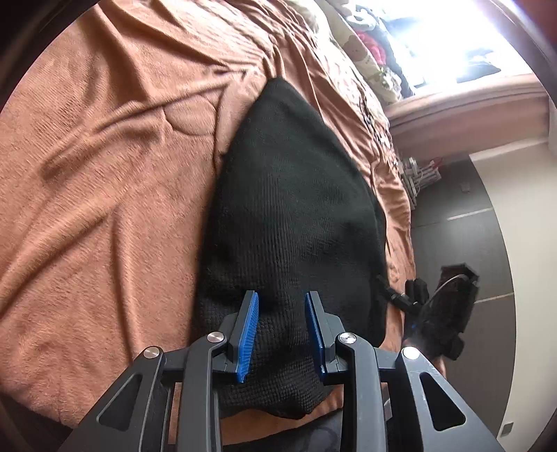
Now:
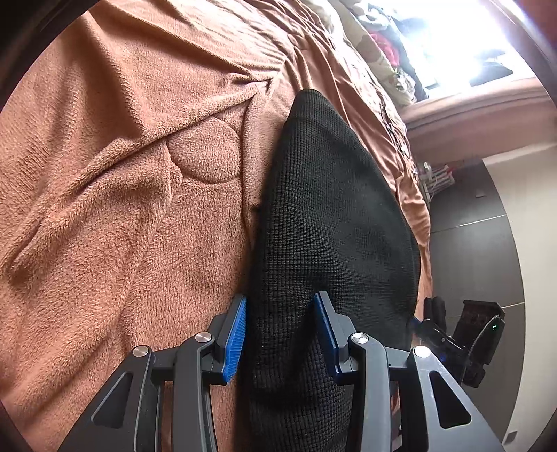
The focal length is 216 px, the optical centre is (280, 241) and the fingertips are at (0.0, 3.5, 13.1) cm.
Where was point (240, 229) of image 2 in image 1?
[210, 167]
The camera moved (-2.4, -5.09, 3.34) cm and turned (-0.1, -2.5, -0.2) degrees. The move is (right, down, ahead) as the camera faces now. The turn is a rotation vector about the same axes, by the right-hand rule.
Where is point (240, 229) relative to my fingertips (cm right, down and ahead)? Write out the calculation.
Same point in image 1: (210, 167)
Lens distortion: too large to triangulate
Estimated depth: about 12.2 cm
Right of the camera = (x - centre x) * depth / focal length = (240 - 280) * 12.2 / 216 = -2.3 cm
Down from the camera = (y - centre y) * depth / focal length = (229 - 241) * 12.2 / 216 = -0.7 cm
Offset = (right, down, depth) - fingertips = (-2.3, -0.7, 12.2) - (0.0, 3.5, 13.1) = (-2.3, -4.2, -0.9) cm
Between the fingers? no
